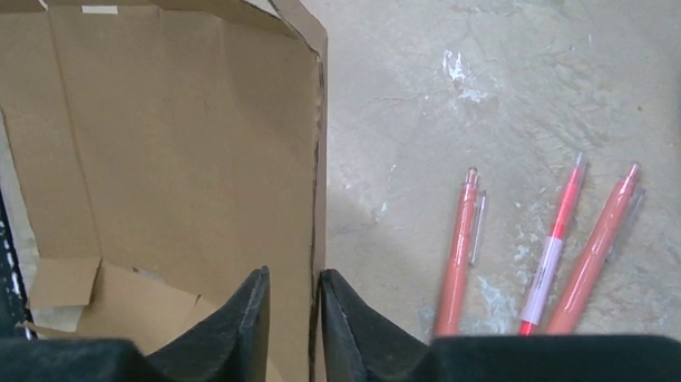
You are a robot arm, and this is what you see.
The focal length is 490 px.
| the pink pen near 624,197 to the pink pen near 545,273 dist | 0.060 metres |
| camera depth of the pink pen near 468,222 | 0.283 metres |
